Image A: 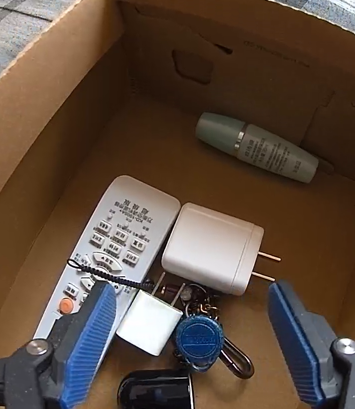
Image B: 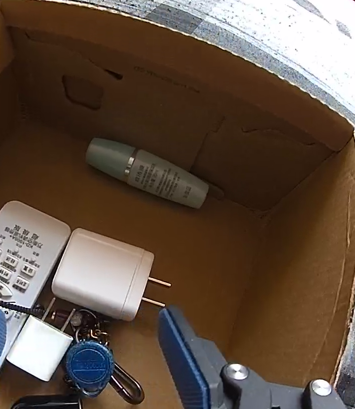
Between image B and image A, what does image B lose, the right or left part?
left

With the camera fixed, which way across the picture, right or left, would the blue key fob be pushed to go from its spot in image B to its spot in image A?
right

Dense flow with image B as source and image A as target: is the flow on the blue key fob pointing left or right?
right

